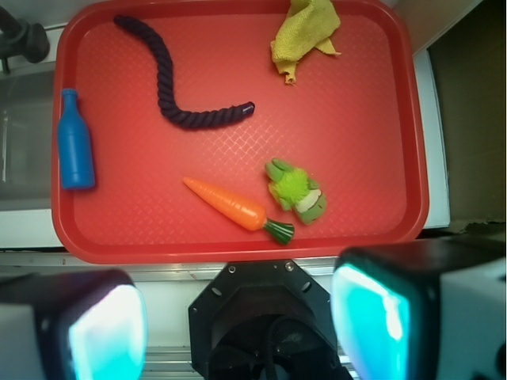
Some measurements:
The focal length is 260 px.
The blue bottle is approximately 0.031 m in width.
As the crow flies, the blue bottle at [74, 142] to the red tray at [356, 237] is 0.321 m.
